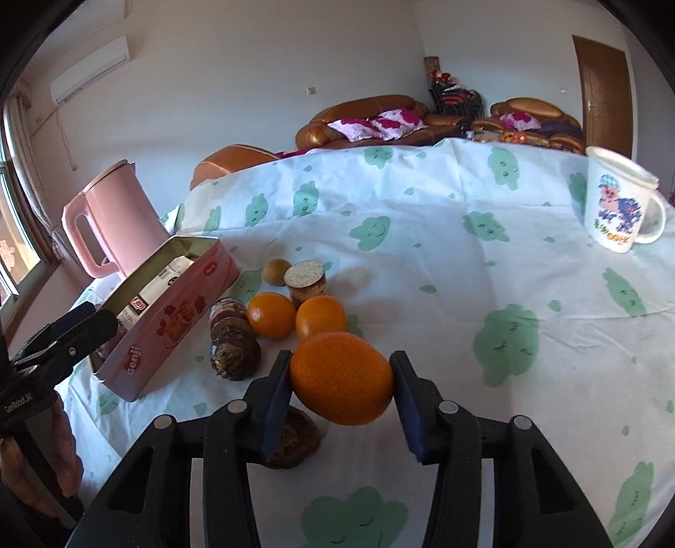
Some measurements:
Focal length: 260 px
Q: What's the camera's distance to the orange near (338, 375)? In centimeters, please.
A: The orange near (338, 375) sits about 9.1 cm away.
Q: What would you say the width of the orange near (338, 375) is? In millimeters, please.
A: 43 mm or so.
